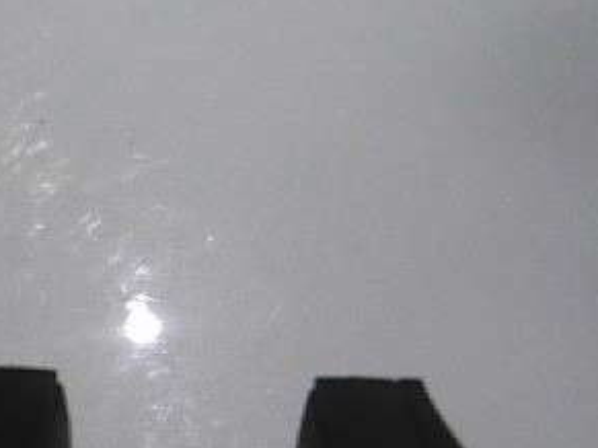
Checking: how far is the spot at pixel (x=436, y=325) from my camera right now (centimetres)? That's 35.6 centimetres.
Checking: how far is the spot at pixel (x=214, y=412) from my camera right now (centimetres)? That's 34.0 centimetres.
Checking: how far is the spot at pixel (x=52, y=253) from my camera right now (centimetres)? That's 37.9 centimetres.
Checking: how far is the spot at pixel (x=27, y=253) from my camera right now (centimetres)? That's 38.0 centimetres.
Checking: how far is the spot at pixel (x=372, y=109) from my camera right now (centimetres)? That's 41.3 centimetres.
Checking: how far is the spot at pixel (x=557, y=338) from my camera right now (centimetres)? That's 35.2 centimetres.
